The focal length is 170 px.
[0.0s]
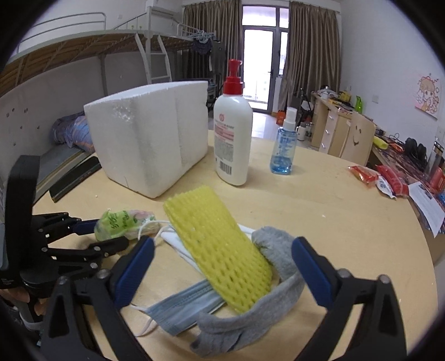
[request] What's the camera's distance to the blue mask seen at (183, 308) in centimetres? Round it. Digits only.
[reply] 12
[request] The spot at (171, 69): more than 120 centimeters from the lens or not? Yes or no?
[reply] yes
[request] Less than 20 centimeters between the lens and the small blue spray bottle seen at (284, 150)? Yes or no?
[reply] no
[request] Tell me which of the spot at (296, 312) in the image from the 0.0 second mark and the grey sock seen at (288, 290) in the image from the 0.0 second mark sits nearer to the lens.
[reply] grey sock seen at (288, 290) in the image from the 0.0 second mark
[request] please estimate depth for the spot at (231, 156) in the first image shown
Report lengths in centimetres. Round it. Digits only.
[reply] 25
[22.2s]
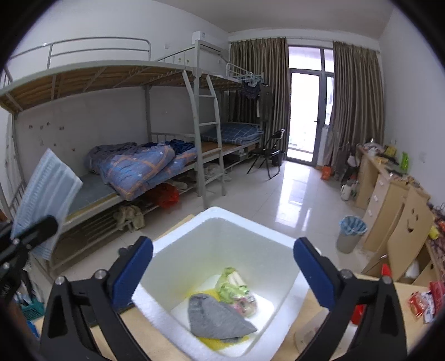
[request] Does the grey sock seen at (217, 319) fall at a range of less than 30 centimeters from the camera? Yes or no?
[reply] yes
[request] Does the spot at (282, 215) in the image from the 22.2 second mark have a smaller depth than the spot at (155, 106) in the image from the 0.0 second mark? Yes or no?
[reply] no
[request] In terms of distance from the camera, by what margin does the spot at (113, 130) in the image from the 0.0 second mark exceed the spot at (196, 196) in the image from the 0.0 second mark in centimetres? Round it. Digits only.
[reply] 7
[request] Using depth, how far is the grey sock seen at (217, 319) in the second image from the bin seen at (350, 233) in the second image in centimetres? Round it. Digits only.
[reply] 139
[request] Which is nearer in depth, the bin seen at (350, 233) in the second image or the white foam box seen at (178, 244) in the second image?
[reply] white foam box
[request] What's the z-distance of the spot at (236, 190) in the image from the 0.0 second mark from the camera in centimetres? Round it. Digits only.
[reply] 28
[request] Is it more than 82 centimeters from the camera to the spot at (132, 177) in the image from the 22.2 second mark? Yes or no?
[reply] yes
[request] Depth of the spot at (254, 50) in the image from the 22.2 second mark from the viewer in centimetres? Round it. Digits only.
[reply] 270
